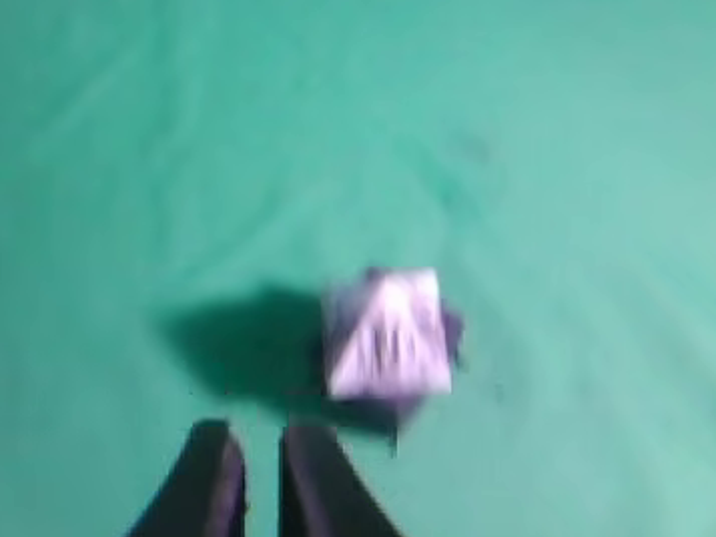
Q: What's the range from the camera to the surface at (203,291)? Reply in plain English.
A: About 58.8 cm from the camera.
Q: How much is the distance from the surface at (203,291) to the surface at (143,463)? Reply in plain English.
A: Roughly 10.8 cm.
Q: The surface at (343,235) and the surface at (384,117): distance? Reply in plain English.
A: About 9.2 cm, straight-line.
